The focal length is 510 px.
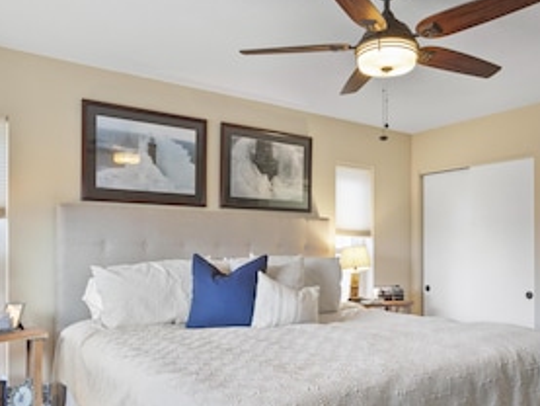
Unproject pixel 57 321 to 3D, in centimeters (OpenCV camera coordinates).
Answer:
(-133, 76, 325)

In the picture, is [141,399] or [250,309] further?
[250,309]

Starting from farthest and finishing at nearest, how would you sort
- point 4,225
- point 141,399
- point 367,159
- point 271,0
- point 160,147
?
point 367,159, point 160,147, point 4,225, point 271,0, point 141,399

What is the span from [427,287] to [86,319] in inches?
134

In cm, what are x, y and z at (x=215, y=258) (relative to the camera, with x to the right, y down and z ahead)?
(-39, 43, 381)

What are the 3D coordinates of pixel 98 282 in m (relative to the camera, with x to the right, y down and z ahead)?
(-1.01, 0.49, 3.06)

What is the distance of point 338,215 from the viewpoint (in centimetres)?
482

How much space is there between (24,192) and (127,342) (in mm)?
1428

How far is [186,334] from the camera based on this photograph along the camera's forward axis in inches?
100

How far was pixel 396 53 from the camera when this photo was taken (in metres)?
2.27

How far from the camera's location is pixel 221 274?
3.14m

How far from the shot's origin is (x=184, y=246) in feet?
12.2

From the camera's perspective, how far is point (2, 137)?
3273mm

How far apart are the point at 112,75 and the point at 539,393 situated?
3.24 meters

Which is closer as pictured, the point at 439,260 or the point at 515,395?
the point at 515,395

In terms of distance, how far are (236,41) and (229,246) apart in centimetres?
149

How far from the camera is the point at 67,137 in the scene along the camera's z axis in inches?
137

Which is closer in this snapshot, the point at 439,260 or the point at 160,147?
the point at 160,147

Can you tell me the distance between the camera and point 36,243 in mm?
3309

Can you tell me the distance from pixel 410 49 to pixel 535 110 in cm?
260

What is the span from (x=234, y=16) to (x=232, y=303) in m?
1.57

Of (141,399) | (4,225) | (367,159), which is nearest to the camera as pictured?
(141,399)

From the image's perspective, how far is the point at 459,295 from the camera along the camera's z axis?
4.82m
